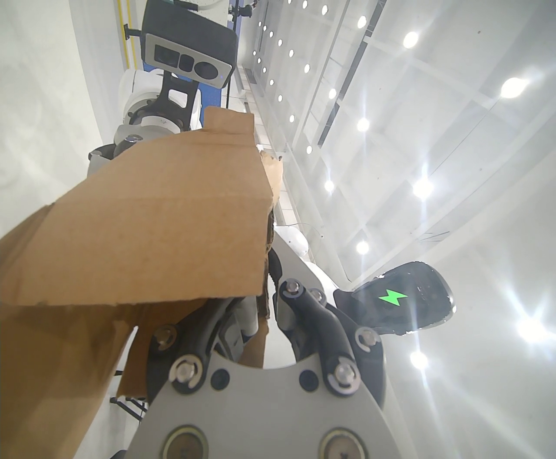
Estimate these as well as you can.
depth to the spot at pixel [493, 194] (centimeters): 278
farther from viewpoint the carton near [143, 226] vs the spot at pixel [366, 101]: spot at pixel [366, 101]
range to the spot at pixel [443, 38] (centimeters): 292
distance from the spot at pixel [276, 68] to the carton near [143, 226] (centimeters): 841
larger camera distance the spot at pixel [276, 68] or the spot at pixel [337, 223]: spot at pixel [276, 68]
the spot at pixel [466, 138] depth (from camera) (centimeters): 298
